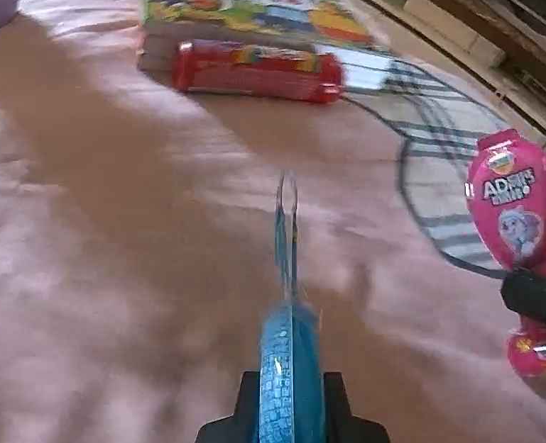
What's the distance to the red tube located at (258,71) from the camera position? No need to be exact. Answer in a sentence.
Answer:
The distance from the camera to the red tube located at (258,71) is 0.22 meters.
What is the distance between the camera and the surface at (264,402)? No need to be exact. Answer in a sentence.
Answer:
The surface at (264,402) sits 0.09 meters from the camera.
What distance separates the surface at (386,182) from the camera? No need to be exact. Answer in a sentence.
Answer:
From the look of it, the surface at (386,182) is 0.22 meters from the camera.
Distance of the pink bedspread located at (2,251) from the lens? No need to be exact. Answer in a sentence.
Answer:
Relative to the camera, the pink bedspread located at (2,251) sits at a depth of 0.13 meters.
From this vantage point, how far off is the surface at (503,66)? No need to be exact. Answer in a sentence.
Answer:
Seen from the camera, the surface at (503,66) lies at a depth of 1.07 meters.
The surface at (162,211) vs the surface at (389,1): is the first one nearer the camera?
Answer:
yes
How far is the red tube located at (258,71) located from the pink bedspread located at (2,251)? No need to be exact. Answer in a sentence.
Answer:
The Euclidean distance from the red tube located at (258,71) to the pink bedspread located at (2,251) measures 0.15 meters.
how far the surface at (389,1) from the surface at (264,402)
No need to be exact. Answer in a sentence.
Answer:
Between the surface at (389,1) and the surface at (264,402), the distance is 1.32 meters.
